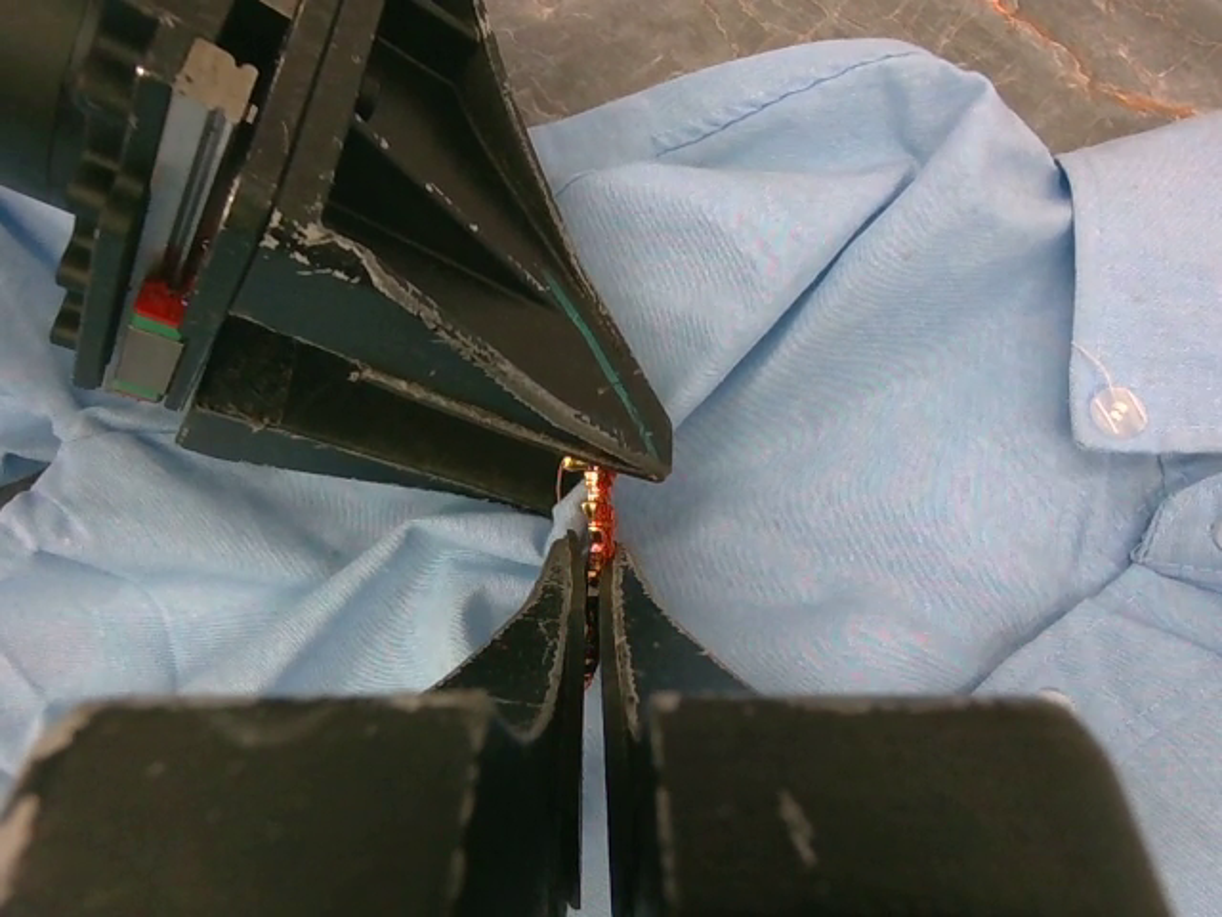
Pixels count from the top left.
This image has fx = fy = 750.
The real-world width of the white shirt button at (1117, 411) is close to one centimetre.
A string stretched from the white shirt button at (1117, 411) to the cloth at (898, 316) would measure five centimetres.
